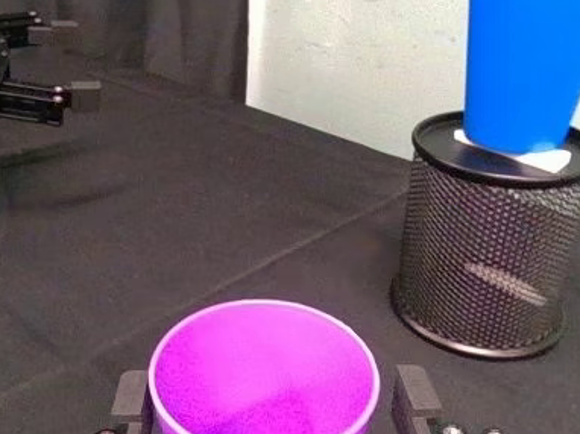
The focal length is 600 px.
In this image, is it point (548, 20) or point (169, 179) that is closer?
point (548, 20)

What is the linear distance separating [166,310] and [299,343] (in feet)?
0.555

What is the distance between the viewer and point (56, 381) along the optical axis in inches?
10.53

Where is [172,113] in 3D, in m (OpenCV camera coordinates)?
(-0.125, -0.110, 0.621)

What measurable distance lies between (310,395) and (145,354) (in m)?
0.142

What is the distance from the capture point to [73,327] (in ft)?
0.995

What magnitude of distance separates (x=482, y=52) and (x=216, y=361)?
0.184 meters

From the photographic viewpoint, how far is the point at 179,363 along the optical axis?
6.30 inches

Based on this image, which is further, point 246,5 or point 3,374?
point 246,5

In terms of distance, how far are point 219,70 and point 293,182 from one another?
54.6cm

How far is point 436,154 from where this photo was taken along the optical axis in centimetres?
28.0

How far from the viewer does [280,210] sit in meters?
0.436

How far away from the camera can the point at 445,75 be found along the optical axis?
0.806 meters

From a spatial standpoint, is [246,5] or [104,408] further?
[246,5]

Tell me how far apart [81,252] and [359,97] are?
626 millimetres

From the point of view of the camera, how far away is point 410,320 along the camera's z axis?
0.323 metres

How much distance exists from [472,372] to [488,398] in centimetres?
1.7

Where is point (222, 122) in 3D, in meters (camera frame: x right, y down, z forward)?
(-0.069, -0.097, 0.602)

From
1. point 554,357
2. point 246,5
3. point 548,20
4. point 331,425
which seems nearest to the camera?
point 331,425

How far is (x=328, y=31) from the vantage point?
2.978ft

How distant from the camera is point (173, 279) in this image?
0.349 metres

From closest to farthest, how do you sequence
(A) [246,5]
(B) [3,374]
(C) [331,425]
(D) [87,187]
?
(C) [331,425], (B) [3,374], (D) [87,187], (A) [246,5]

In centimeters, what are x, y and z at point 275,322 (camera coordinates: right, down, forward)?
(-0.4, 2.9, 16.7)
